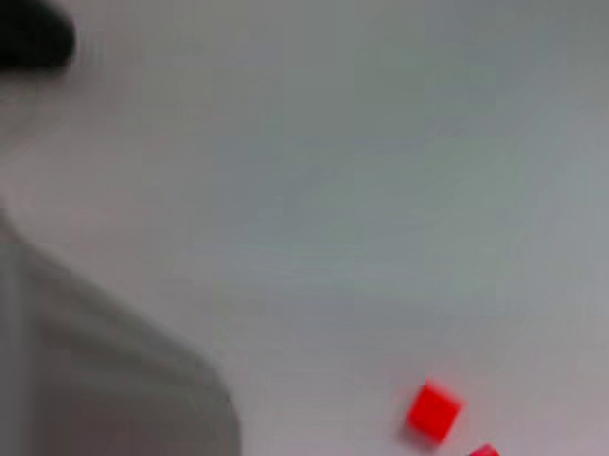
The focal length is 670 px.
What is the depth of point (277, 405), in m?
0.263
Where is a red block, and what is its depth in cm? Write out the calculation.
Position in the image: (434, 411)
Edge pixels: (421, 434), (444, 392)
Size in pixels = sqrt((444 - 421)^2 + (434 - 392)^2) = 48 px
Actual size: about 1.8 cm
Distance = focal length * actual size / size in pixels = 670 * 1.8 / 48 = 25.1 cm
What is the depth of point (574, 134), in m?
0.288
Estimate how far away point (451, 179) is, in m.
0.285
